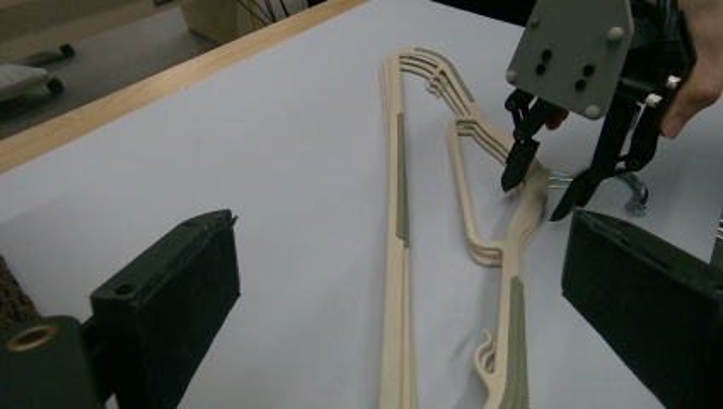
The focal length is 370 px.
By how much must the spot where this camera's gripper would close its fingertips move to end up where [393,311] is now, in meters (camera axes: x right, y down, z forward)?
(0.010, 0.060, 0.120)

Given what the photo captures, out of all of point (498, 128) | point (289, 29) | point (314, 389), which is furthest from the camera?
point (289, 29)

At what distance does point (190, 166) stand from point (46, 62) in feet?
6.461

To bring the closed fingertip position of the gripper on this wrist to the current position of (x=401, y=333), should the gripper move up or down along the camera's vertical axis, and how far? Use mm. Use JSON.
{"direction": "down", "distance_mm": 71}

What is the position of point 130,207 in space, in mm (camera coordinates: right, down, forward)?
(-189, 2, 300)

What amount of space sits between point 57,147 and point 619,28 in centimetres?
48.2

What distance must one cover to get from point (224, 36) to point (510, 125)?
1.744 metres

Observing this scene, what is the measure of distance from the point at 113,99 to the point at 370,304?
1.346ft

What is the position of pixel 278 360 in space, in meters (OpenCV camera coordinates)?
(-0.049, 0.092, 0.218)

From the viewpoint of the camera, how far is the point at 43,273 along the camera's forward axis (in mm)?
259

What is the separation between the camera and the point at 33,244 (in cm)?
27.5

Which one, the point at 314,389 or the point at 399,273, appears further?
the point at 399,273

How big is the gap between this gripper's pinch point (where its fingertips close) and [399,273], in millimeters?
144

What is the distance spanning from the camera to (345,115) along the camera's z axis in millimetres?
382

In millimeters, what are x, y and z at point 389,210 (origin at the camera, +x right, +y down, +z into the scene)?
(21, 5, 290)

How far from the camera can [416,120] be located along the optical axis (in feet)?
1.234

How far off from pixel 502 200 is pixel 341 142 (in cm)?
15.3

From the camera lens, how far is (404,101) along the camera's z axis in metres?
0.399

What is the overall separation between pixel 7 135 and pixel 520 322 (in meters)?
1.793

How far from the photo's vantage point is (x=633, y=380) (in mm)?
207

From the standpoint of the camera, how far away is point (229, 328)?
23.1 cm

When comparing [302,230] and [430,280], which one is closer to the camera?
[430,280]

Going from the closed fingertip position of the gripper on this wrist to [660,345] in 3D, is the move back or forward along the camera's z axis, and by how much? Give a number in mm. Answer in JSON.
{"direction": "back", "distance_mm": 46}

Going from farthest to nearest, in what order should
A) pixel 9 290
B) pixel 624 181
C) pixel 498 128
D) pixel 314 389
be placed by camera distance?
pixel 498 128
pixel 624 181
pixel 9 290
pixel 314 389

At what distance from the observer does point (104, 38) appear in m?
1.849

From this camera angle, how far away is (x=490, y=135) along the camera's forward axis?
34.6 cm

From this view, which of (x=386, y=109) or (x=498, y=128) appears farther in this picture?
(x=386, y=109)
